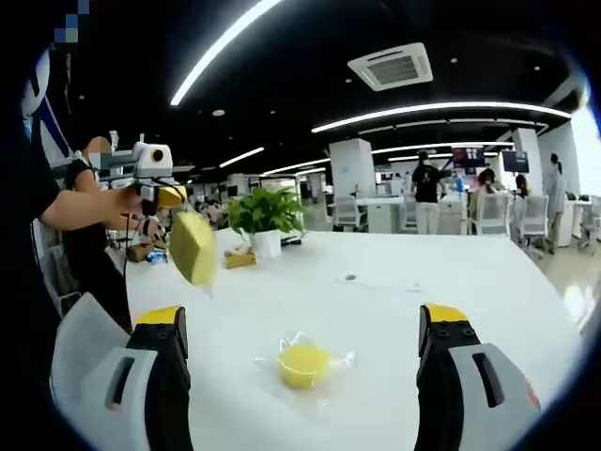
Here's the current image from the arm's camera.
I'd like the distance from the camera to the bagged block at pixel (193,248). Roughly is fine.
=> 0.21 m
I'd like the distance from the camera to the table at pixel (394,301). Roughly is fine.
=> 0.42 m
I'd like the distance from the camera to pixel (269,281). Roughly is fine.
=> 0.64 m
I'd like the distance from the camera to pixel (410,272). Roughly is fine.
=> 0.55 m
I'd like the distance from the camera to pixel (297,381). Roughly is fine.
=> 0.22 m
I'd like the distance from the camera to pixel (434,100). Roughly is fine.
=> 2.64 m
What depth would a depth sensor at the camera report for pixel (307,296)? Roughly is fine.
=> 0.52 m
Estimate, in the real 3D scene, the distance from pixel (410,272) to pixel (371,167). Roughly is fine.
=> 5.57 m
